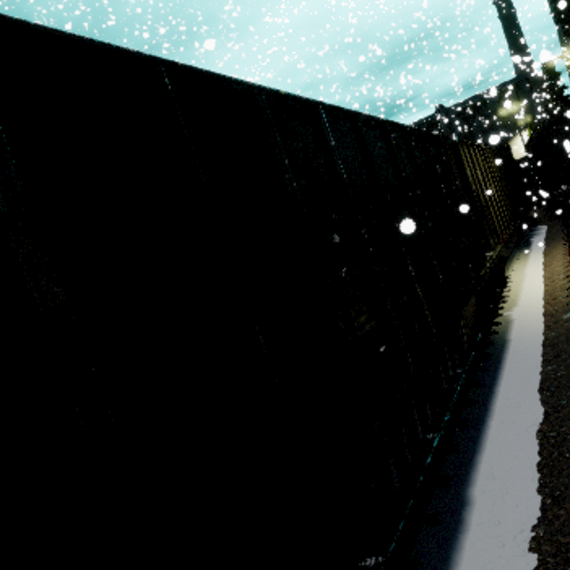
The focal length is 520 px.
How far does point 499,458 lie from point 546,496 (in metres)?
0.91

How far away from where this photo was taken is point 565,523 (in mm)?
4495

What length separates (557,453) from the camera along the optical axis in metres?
5.63

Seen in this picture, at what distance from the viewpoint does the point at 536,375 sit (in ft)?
26.3

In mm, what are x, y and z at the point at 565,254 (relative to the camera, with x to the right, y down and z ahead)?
(9456, -1035, 16633)

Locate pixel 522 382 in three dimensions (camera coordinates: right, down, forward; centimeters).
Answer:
(376, 152, 791)

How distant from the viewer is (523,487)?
5286 mm

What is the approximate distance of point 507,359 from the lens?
902 centimetres

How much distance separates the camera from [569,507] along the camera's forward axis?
15.3 ft

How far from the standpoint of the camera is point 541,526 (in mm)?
4633

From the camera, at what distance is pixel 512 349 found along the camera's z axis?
945 cm

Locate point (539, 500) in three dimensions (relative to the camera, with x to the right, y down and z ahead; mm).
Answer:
(2545, 2120, 4991)

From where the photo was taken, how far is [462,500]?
534cm

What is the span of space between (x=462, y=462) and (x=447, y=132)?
73.4 metres

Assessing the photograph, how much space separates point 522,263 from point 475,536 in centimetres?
1508
